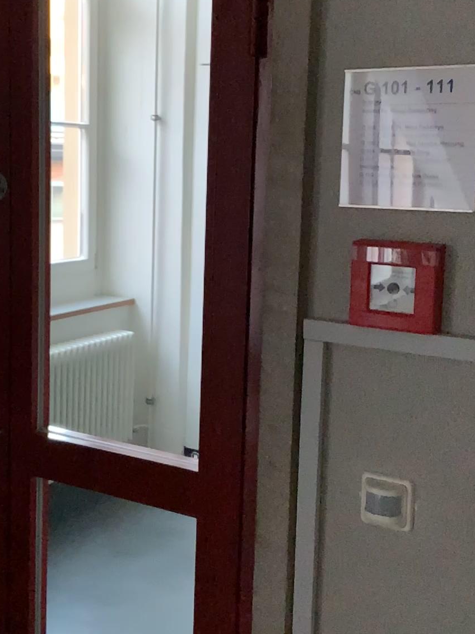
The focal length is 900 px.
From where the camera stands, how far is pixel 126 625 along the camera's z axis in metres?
3.24

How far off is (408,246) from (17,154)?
2.77ft

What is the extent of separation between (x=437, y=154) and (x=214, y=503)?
75 centimetres

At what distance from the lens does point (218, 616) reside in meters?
1.71

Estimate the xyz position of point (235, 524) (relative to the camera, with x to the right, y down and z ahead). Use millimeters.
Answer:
(-4, 376, 1653)

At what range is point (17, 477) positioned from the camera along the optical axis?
1889 millimetres

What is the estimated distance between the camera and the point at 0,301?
187 centimetres

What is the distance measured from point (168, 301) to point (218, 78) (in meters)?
3.36

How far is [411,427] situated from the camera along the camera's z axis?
142cm

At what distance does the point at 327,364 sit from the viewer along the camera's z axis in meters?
1.48

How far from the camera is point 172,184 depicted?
474 cm

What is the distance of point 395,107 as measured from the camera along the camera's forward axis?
1.35 m

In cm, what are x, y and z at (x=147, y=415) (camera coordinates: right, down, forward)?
(-49, 53, 492)

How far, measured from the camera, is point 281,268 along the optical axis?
56.3 inches

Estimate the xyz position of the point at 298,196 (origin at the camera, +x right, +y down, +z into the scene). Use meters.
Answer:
(0.10, -0.19, 1.41)

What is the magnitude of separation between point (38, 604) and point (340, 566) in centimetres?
77
